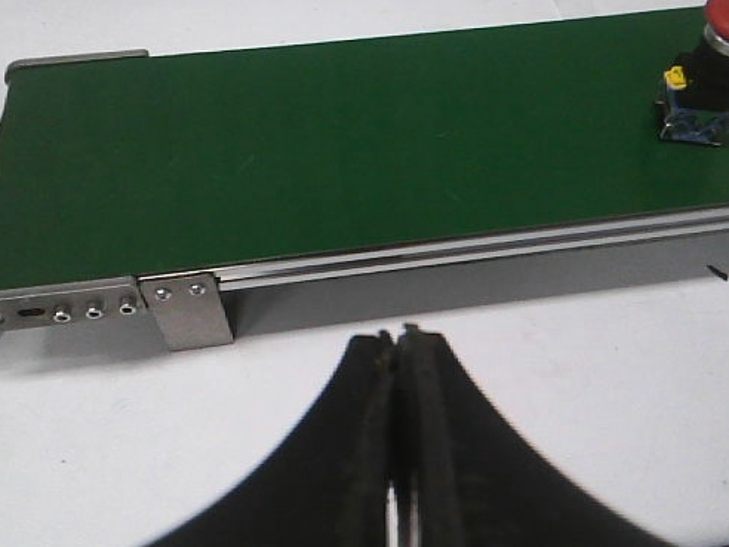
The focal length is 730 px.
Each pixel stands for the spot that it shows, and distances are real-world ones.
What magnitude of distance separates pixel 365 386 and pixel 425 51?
362mm

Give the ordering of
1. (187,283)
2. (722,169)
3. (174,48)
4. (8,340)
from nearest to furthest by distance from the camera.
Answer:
(187,283) → (722,169) → (8,340) → (174,48)

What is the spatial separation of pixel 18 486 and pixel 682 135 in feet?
1.223

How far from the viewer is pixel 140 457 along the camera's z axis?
0.370m

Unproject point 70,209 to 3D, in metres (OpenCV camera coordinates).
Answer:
(-0.143, -0.031, 0.362)

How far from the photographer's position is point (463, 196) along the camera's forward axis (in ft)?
1.191

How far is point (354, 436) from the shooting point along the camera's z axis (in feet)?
0.265

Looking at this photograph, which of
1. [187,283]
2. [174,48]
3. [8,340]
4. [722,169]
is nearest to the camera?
[187,283]

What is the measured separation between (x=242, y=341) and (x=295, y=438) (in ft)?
1.072

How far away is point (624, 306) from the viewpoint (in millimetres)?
410

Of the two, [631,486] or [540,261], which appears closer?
[631,486]

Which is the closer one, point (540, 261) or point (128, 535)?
point (128, 535)

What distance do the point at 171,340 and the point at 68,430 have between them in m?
0.064

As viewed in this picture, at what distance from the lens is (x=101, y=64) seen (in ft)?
1.368

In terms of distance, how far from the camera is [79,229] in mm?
356

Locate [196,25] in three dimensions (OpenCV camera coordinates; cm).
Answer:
(-12.5, -18.4, 53.9)

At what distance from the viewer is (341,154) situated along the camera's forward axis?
1.245 ft

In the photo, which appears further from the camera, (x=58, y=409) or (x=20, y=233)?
(x=58, y=409)

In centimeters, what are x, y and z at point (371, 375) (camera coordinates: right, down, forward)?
(0.1, 1.3, 9.6)

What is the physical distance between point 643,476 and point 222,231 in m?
0.235

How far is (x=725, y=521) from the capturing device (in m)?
0.349

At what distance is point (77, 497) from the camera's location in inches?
14.20

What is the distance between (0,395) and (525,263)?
28.9cm
